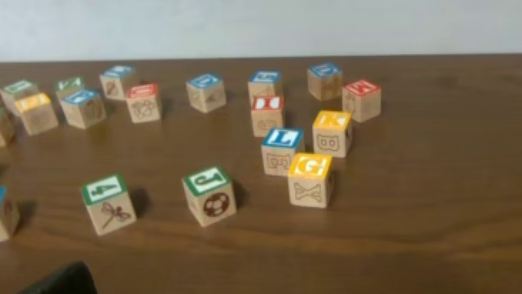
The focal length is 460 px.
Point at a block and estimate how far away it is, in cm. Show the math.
Pixel: (208, 184)
Opposite edges: (201, 172), (219, 218)
Size in pixels = sqrt((219 - 201)^2 + (218 - 172)^2) = 49 px
Real size ≈ 3.8 cm
Depth = focal length * real size / size in pixels = 460 * 3.8 / 49 = 35.7 cm
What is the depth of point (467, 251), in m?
0.318
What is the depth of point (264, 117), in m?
0.445
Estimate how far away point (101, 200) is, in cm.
34.0
